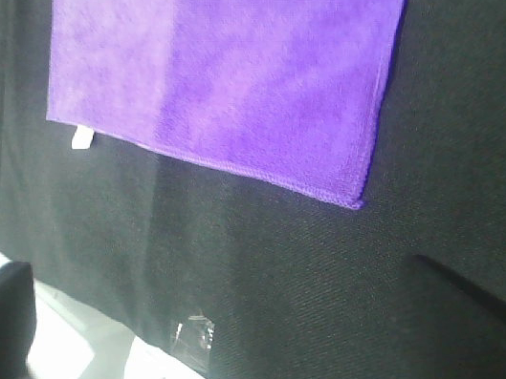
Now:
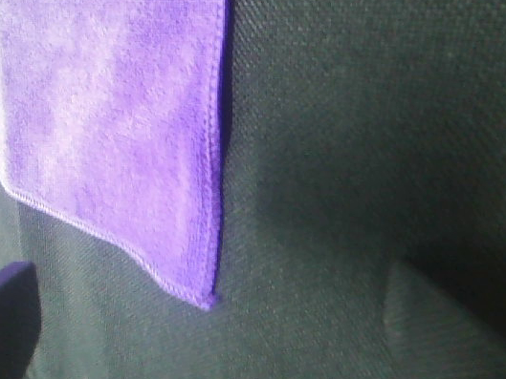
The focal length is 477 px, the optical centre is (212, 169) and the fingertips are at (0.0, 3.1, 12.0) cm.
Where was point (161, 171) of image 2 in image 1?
[324, 113]
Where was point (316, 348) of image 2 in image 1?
[452, 225]
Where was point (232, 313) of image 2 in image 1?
[377, 212]
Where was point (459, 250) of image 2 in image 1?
out of view
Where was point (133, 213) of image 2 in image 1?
[287, 151]
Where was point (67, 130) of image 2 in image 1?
[228, 94]
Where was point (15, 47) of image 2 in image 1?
[188, 35]
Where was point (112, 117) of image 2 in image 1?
[282, 80]
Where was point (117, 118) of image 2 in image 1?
[287, 80]
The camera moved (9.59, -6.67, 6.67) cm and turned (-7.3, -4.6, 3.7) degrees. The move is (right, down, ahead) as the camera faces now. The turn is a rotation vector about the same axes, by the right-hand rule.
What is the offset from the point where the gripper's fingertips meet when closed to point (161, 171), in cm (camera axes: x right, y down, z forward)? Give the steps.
In image 1: (324, 113)
Lens distortion: small
Without the rotation = (324, 113) rotated by (7.3, 4.6, -3.7) degrees = (363, 39)
Parallax in x = 363 - 161 = 202 px
Pixels from centre = 363 - 212 = 151 px
Depth = (focal length · move right - pixels from centre · move ahead) / parallax = (477 · 9.59 - 151 · 6.67) / 202 = (4574.43 - 1007.17) / 202 = 3567.26 / 202 = 17.7 cm
Right of the camera = (x - centre x) · depth / focal length = (161 - 212) · 17.7 / 477 = -1.9 cm
Down from the camera = (y - centre y) · depth / focal length = (171 - 169) · 17.7 / 477 = 0.1 cm
From the fingertips = (right, down, depth) - fingertips = (-1.9, 0.1, 17.7) - (0.0, 3.1, 12.0) = (-1.9, -3.0, 5.7) cm
Between the fingers? no
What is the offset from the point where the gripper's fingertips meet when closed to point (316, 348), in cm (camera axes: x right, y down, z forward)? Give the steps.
In image 1: (452, 225)
Lens distortion: small
Without the rotation = (452, 225) rotated by (7.3, 4.6, -3.7) degrees = (502, 148)
Parallax in y = 148 - 348 = -200 px
Pixels from centre = 148 - 169 = -21 px
Depth = (focal length · move down - pixels from centre · move ahead) / parallax = (477 · (-6.67) - (-21) · 6.67) / (-200) = (-3181.59 - (-140.07)) / (-200) = -3041.52 / (-200) = 15.2 cm
Right of the camera = (x - centre x) · depth / focal length = (316 - 212) · 15.2 / 477 = 3.3 cm
Down from the camera = (y - centre y) · depth / focal length = (348 - 169) · 15.2 / 477 = 5.7 cm
From the fingertips = (right, down, depth) - fingertips = (3.3, 5.7, 15.2) - (0.0, 3.1, 12.0) = (3.3, 2.6, 3.2) cm
Between the fingers? no
